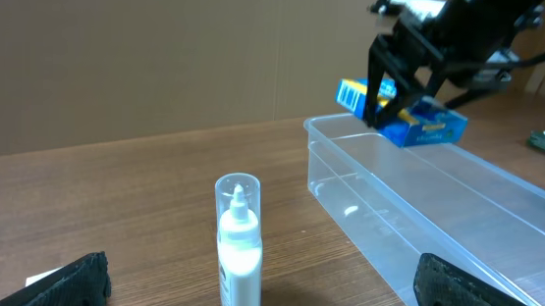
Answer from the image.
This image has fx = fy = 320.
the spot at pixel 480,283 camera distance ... 0.073 meters
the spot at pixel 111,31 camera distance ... 0.494 meters
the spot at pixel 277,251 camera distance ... 0.344 meters
